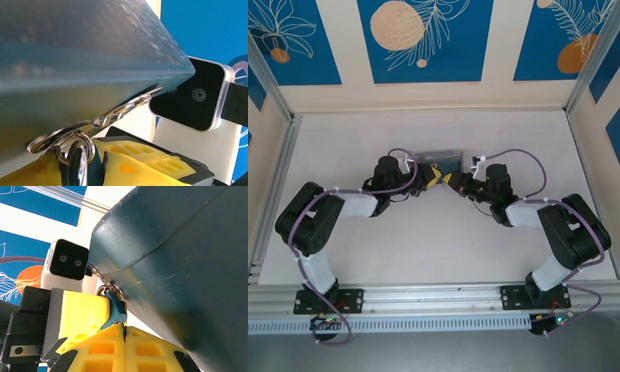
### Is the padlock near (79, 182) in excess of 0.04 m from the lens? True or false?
True

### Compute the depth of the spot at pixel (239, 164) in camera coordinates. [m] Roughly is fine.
Close to 0.68 m.

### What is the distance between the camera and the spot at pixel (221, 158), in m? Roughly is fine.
Close to 0.19 m.

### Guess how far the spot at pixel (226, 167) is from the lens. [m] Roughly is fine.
Around 0.19 m.

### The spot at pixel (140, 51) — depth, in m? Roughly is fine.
I'd estimate 0.10 m.

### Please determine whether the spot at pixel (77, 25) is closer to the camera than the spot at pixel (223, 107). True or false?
True

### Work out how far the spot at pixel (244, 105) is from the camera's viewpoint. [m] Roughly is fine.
About 0.19 m from the camera.

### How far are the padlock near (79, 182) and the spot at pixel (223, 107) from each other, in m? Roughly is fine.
About 0.14 m, straight-line.

